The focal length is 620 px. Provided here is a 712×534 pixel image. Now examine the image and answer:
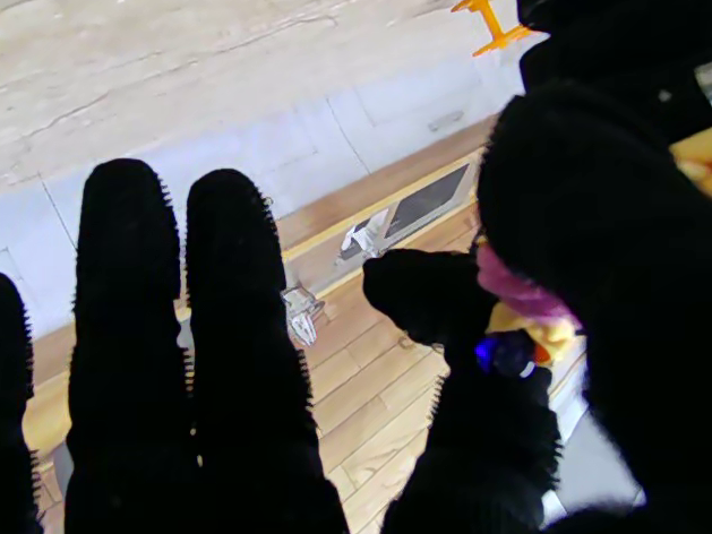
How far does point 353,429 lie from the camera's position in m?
0.59

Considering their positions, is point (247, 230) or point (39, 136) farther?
point (39, 136)

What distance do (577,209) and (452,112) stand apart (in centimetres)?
82.1

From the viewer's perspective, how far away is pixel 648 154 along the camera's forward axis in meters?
0.08

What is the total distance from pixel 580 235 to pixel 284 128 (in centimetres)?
61.2

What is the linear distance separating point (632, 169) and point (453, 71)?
0.86 metres

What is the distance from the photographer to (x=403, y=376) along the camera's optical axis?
2.128ft

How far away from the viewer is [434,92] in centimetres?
85.1

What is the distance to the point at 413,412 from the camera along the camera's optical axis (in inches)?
25.25

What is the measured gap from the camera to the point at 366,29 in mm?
468

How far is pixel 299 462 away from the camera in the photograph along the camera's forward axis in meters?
0.12

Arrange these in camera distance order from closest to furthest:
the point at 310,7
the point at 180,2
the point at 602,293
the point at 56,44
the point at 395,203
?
the point at 602,293 < the point at 56,44 < the point at 180,2 < the point at 310,7 < the point at 395,203

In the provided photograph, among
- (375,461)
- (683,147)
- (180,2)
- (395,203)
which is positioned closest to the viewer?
(683,147)

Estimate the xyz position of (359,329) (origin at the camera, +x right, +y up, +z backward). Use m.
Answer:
(0.001, -0.062, -0.632)

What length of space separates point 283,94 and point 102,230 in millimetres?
473

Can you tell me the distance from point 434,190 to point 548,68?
2.115 feet

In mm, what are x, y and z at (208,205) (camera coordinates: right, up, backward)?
(-31, 13, -125)

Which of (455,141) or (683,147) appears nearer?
(683,147)

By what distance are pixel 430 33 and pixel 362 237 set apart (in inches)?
8.52

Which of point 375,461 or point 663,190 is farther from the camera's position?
point 375,461

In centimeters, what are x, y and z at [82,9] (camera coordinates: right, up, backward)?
(-10.2, 9.7, -21.4)

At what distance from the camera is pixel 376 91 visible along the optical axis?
774 mm

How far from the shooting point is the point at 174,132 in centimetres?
50.0
